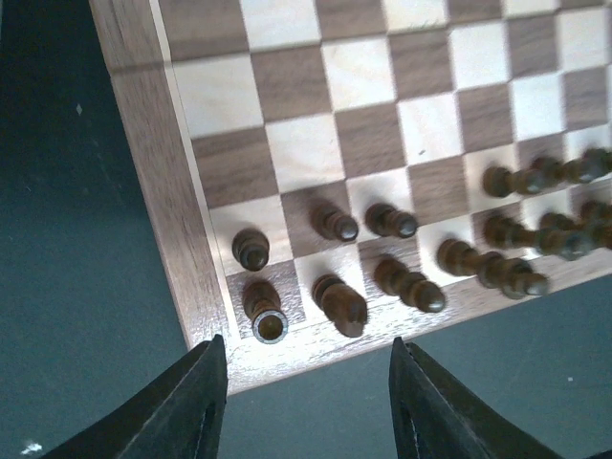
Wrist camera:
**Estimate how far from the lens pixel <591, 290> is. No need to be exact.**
24 centimeters

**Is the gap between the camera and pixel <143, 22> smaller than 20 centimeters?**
yes

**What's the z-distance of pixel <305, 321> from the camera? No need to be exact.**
17 centimeters

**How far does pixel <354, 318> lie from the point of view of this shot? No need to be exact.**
14 centimeters

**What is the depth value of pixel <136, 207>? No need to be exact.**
17 centimeters

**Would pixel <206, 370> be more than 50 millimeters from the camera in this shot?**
yes

